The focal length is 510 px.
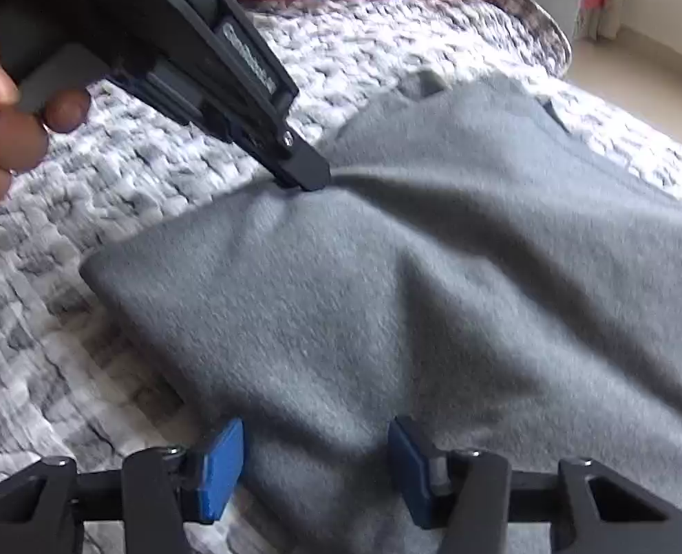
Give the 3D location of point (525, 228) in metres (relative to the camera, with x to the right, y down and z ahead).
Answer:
(0.078, -0.021, 0.205)

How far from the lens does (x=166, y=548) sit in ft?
0.192

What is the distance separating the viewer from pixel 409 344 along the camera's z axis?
184 mm

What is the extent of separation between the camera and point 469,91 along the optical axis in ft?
0.969

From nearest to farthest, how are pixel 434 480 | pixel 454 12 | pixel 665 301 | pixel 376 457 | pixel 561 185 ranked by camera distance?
pixel 434 480, pixel 376 457, pixel 665 301, pixel 561 185, pixel 454 12

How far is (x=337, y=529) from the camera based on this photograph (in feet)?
0.459

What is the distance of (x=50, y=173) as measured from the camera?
0.272 metres

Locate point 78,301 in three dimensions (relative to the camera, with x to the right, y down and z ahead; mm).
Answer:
(-116, 10, 207)

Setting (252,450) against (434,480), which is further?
(252,450)

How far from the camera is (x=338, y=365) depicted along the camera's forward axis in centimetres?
17.8

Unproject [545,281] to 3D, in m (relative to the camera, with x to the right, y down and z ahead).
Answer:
(0.082, 0.001, 0.194)

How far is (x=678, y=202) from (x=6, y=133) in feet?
1.128

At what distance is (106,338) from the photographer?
0.638 feet

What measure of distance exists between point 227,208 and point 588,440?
0.582 feet

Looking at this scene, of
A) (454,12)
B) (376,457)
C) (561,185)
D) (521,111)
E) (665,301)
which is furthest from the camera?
(454,12)

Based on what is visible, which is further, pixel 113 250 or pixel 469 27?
pixel 469 27

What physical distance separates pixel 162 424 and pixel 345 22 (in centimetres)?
42.4

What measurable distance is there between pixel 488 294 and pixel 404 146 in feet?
0.350

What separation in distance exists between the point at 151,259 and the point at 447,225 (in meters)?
0.127

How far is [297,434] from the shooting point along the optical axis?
15.9 centimetres

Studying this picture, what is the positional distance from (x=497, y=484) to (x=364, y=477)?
79 mm

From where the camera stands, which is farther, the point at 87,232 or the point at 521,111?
the point at 521,111

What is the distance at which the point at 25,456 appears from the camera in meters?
0.153
